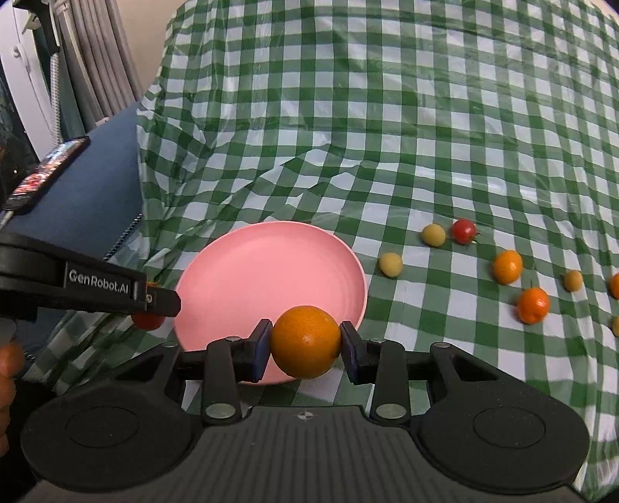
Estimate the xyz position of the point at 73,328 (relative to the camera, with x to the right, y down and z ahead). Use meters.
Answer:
(-0.271, 0.081, 0.247)

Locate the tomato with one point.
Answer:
(147,319)

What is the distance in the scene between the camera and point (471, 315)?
260 mm

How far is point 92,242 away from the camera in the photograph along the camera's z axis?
11.79 inches

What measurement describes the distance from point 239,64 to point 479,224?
0.503 meters

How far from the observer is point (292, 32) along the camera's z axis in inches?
16.55

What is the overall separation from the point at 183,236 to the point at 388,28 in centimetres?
49.6

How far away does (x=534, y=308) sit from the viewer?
223 mm

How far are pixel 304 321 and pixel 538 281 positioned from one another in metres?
0.318

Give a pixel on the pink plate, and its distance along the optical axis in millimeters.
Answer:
(271, 279), 315 millimeters

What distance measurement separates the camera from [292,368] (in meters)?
0.119

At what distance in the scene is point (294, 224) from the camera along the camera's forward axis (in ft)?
1.128

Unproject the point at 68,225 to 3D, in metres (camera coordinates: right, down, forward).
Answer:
(-0.289, -0.041, 0.260)

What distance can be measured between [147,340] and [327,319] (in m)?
0.244

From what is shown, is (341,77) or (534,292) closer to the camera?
(534,292)

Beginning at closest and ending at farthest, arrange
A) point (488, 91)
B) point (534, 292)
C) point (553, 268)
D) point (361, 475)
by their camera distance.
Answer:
point (361, 475) → point (534, 292) → point (553, 268) → point (488, 91)

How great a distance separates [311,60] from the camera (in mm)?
439

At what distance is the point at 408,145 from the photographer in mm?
441

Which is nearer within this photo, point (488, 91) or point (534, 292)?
point (534, 292)
